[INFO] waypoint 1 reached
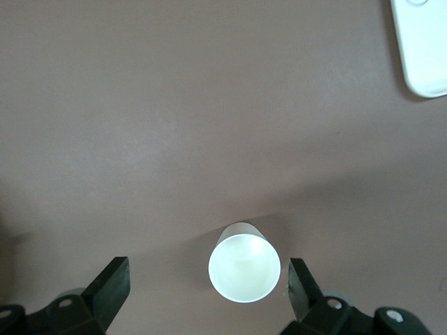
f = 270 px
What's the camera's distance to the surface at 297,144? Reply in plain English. Looks like 0.358 m.
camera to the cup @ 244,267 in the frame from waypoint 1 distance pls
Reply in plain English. Estimated at 0.362 m.
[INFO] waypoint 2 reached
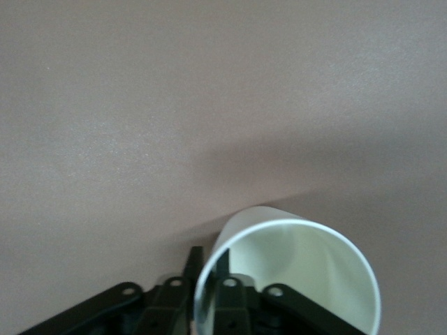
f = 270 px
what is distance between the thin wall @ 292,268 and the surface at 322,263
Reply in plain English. It's about 0.022 m.
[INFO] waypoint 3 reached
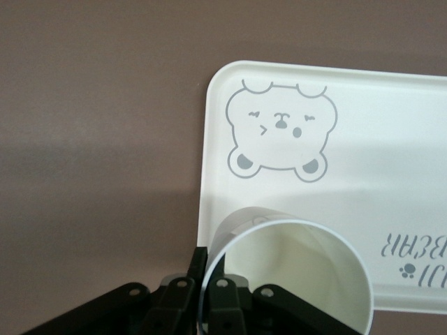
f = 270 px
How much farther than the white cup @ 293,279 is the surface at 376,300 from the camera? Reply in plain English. Around 0.064 m, I think.
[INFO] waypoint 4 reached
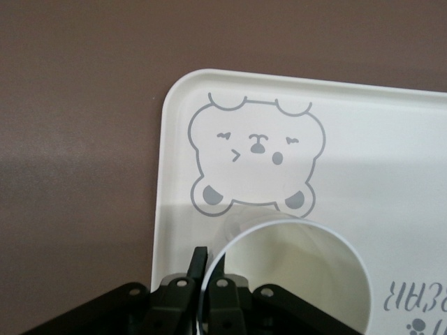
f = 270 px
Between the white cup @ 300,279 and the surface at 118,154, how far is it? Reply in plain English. Roughly 0.159 m in a straight line.
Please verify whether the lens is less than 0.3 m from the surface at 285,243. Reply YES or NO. YES
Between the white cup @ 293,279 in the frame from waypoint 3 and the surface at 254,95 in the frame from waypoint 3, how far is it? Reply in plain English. 0.158 m
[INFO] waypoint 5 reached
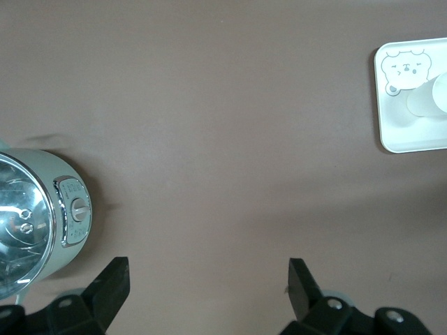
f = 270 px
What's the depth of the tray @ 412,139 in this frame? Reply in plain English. 0.548 m.
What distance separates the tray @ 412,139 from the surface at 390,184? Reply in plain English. 0.101 m
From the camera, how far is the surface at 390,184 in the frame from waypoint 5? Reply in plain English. Maybe 0.552 m.
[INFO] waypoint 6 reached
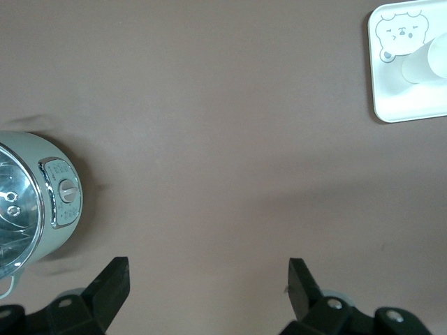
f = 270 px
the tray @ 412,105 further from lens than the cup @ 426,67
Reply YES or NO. YES
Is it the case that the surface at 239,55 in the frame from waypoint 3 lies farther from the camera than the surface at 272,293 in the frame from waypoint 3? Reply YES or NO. YES
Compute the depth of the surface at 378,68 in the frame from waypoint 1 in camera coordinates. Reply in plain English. The depth is 0.348 m.
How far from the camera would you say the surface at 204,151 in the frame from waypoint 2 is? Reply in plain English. Approximately 0.189 m.
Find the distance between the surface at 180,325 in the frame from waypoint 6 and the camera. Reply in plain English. Close to 0.575 m.
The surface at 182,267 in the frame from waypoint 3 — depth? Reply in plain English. Looks like 0.263 m.
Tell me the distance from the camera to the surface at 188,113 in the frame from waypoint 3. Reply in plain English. Maybe 0.251 m.
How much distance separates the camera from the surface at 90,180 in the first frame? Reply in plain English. Close to 0.368 m.
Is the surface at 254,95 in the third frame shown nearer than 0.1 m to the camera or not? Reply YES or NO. NO
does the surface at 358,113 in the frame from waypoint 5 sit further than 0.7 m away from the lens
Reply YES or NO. NO
